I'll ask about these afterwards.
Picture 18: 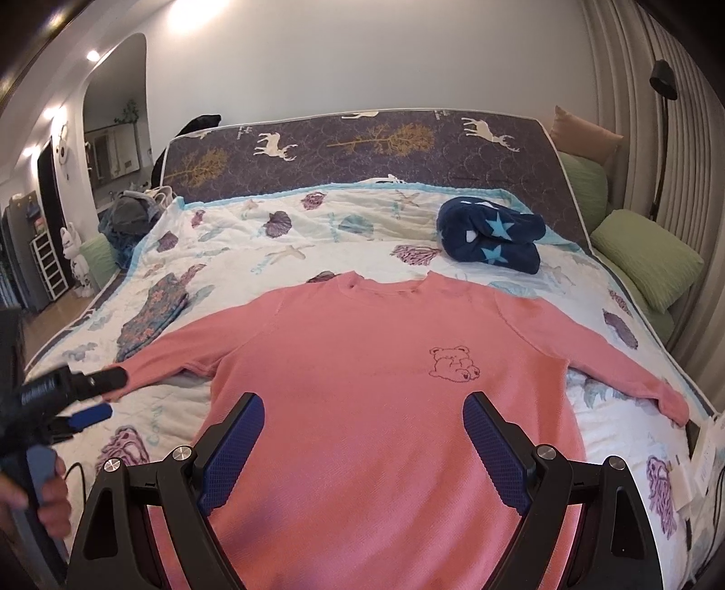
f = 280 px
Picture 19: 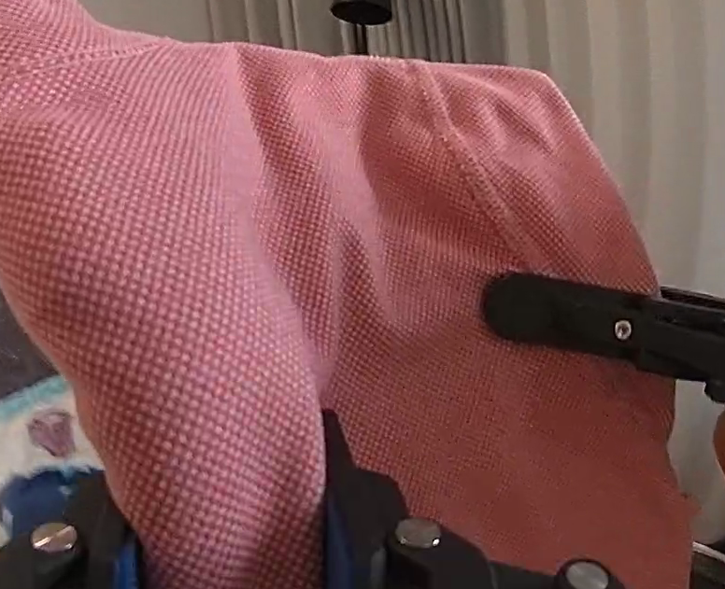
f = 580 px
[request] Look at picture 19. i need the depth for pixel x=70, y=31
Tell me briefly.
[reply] 9.1 cm or so.
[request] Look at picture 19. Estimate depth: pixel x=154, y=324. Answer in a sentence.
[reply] I'd estimate 7.8 cm.
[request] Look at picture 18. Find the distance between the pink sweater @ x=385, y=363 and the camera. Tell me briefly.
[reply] About 27.2 cm.
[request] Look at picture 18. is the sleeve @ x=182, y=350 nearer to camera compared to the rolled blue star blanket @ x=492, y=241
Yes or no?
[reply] Yes.
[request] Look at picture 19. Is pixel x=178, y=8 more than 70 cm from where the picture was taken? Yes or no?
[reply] Yes.
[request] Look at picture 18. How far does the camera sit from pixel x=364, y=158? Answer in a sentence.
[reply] I'd say 98.2 cm.
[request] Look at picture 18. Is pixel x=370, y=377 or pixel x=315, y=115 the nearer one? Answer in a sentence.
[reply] Pixel x=370, y=377 is closer to the camera.
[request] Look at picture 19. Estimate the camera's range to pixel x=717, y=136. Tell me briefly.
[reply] 93.8 cm from the camera.
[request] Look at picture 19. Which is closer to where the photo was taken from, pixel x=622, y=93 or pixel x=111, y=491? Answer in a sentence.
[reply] That's pixel x=111, y=491.
